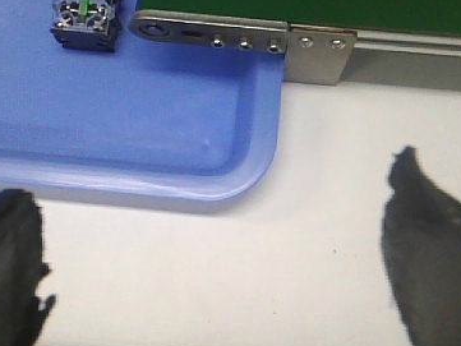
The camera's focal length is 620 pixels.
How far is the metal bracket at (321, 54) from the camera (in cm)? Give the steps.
Physical size ≈ 3.2 cm
Endpoints: (286, 51), (347, 57)
Apparent size = sqrt((347 - 286)^2 + (57 - 51)^2) = 61 px
Depth = focal length * physical size / apparent size = 620 * 3.2 / 61 = 32.5 cm
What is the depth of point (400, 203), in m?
0.11
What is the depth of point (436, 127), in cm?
35.8
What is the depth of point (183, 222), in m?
0.34
